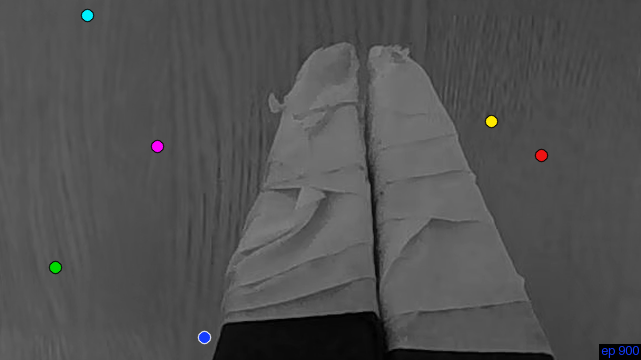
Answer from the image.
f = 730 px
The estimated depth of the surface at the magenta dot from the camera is 0.362 meters.
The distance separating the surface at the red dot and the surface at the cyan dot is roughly 0.248 meters.
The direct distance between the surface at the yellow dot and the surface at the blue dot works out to 0.194 meters.
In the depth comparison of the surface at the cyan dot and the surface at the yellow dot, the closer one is the surface at the cyan dot.
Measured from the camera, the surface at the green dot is 0.377 meters away.
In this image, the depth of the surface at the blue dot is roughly 0.405 meters.
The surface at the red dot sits 0.400 meters from the camera.
